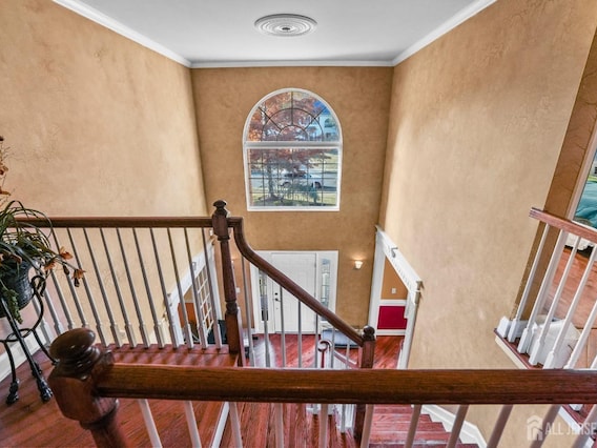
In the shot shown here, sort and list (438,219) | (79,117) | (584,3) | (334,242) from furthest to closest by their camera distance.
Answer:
1. (334,242)
2. (438,219)
3. (79,117)
4. (584,3)

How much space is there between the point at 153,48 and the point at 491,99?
3371mm

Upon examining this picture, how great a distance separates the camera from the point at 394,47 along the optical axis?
344cm

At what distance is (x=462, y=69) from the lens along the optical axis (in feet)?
7.70

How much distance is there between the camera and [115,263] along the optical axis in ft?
8.19

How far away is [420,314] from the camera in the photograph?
321 cm

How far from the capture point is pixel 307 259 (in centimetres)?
540

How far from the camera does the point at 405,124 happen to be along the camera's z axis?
3762 mm

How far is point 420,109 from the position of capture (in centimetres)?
325

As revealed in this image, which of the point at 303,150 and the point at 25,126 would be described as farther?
the point at 303,150

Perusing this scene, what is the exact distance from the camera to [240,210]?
16.7ft

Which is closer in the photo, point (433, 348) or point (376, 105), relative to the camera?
point (433, 348)

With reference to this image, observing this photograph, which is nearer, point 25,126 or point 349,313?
point 25,126

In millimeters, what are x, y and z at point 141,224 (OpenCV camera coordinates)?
(-827, 3, 1502)

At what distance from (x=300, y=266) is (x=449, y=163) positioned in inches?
136

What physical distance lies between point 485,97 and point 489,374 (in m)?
2.21

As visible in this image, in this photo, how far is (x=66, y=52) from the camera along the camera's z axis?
2.03 m

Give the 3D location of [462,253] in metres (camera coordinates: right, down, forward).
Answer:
(1.40, 0.25, 2.38)

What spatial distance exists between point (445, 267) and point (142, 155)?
324 cm

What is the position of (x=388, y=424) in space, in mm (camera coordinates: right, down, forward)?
(828, 1836, 2581)

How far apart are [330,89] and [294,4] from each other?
7.13 ft

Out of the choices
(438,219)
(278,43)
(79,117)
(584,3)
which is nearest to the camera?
(584,3)

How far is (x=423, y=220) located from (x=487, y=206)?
3.65ft
